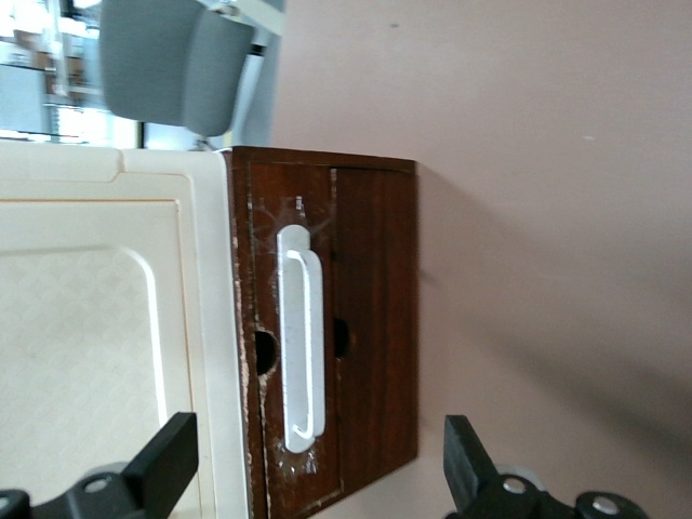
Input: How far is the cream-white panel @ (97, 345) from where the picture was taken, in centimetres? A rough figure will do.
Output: It's 29 cm away.
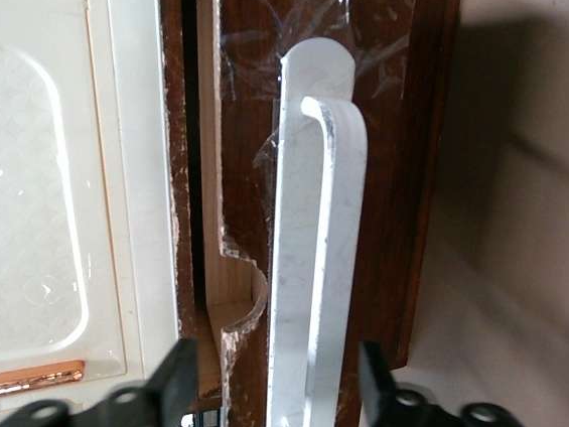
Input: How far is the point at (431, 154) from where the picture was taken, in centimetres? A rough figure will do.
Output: It's 32 cm away.
